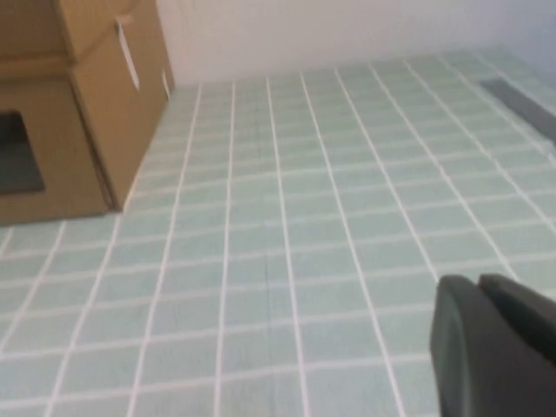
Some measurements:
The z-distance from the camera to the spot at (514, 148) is 48.5 centimeters.
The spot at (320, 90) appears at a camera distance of 66.9 centimeters.
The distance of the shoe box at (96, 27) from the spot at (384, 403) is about 37.8 centimeters.
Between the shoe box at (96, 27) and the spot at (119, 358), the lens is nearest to the spot at (119, 358).
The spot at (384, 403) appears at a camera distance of 27.1 centimeters.
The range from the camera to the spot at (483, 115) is 55.3 centimeters.
